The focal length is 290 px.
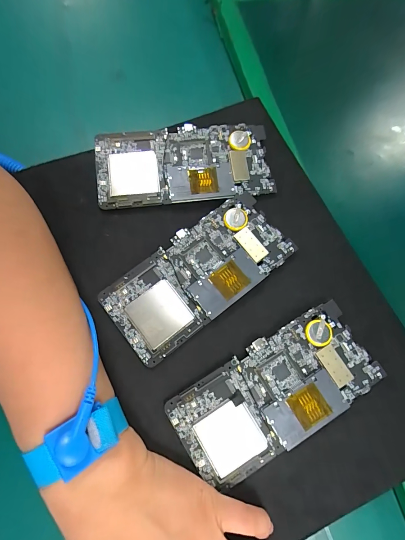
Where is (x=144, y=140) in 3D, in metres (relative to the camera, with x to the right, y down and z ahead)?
(-0.052, -0.118, 0.261)

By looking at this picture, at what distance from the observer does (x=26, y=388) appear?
15.4 cm

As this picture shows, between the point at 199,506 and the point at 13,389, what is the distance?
0.440 ft

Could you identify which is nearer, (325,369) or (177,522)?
(177,522)

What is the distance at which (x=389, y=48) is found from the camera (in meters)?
0.53

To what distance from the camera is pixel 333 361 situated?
21.7 cm

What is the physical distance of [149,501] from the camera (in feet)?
0.54

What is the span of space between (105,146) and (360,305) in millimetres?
263

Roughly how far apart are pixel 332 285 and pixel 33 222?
0.23m

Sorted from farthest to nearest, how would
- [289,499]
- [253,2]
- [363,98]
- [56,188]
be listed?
1. [363,98]
2. [253,2]
3. [56,188]
4. [289,499]

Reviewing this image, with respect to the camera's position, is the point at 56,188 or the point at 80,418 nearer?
the point at 80,418

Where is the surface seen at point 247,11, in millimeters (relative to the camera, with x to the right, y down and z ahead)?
(53, -311, 351)

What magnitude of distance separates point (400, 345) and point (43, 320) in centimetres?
26.4

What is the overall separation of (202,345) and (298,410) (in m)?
0.09

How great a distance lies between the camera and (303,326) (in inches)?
8.96

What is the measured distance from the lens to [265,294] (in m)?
0.24

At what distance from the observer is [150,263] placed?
23.5cm

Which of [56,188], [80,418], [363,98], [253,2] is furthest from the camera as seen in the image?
[363,98]

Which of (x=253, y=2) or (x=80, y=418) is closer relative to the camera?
(x=80, y=418)

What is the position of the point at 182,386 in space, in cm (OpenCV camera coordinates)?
(-1.6, 9.0, 21.8)

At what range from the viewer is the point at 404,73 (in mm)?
586

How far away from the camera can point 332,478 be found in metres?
0.21

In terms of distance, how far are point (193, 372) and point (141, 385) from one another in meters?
0.04
